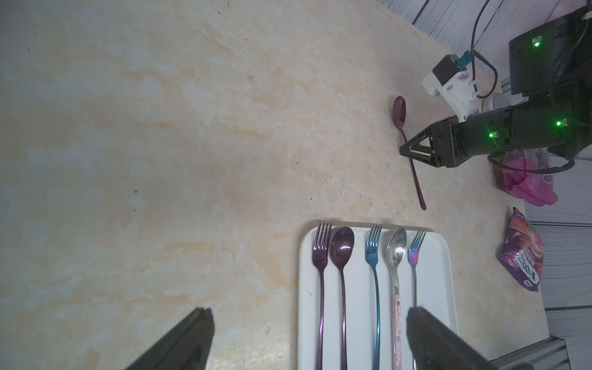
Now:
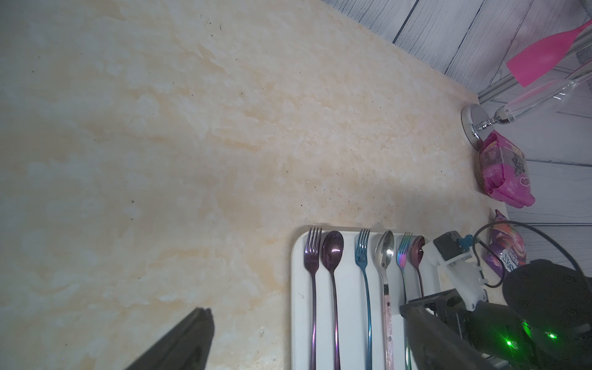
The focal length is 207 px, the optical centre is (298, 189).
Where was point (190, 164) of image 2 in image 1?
[195, 153]
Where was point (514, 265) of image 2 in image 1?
[530, 266]
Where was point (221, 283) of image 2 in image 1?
[227, 278]
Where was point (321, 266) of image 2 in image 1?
[330, 263]
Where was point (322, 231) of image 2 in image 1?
[332, 227]
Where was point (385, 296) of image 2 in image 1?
[395, 295]
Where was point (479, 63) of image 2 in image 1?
[506, 49]
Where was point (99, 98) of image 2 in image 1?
[99, 80]
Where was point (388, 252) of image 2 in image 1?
[399, 249]
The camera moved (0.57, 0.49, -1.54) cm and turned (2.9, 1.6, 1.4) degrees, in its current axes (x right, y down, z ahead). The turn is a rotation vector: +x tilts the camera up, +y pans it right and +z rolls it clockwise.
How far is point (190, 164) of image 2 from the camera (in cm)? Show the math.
Match in image 1: (195, 153)
Lens distortion: small
Without the rotation = (195, 153) rotated by (-2.9, -1.6, -1.4) degrees = (188, 166)
Parallax in x = 188 − 190 = -2 px, too small to triangulate
Estimated depth ≈ 25.4 cm
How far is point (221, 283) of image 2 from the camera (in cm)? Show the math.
Match in image 1: (227, 278)
Lens distortion: small, but non-square pixels can throw off triangulation
Estimated depth ≈ 23.8 cm
